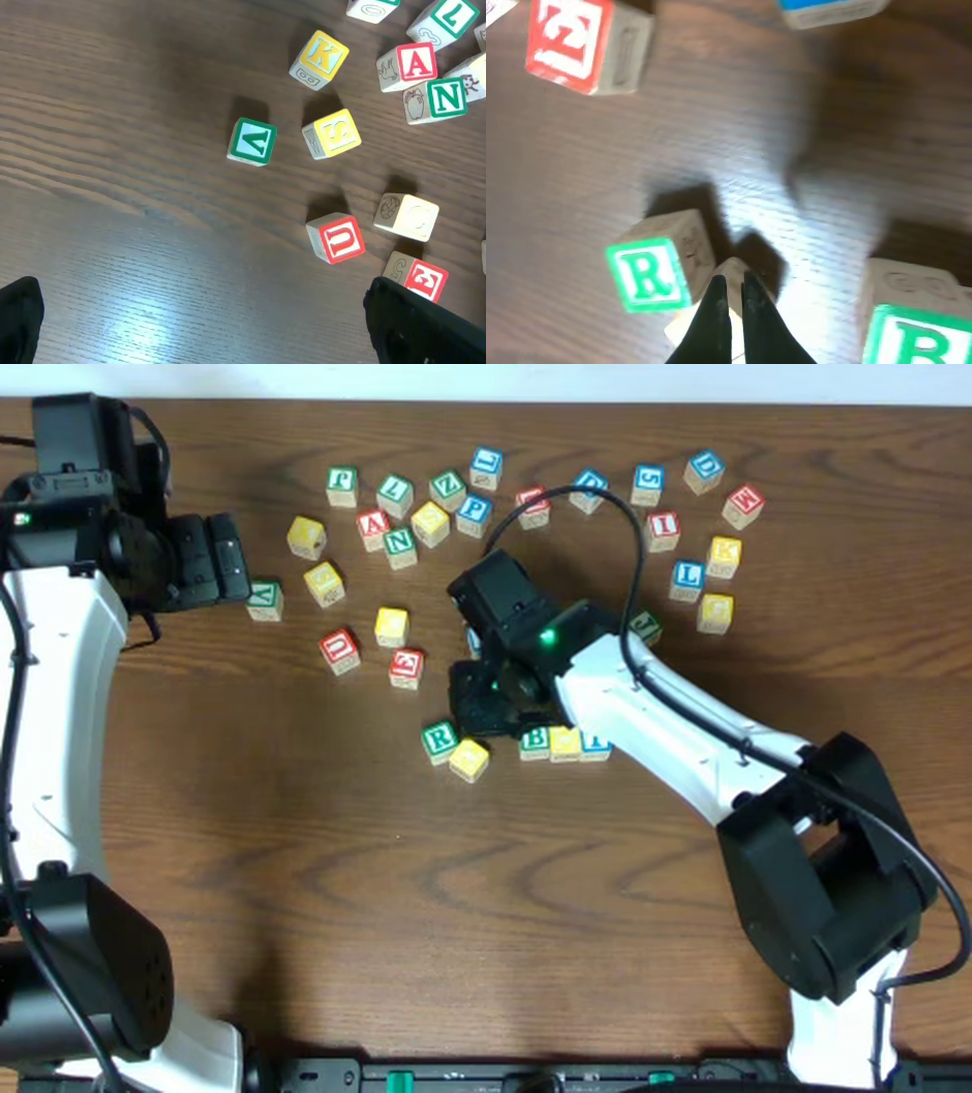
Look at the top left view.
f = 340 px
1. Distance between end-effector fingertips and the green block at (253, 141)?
roughly 0.178 m
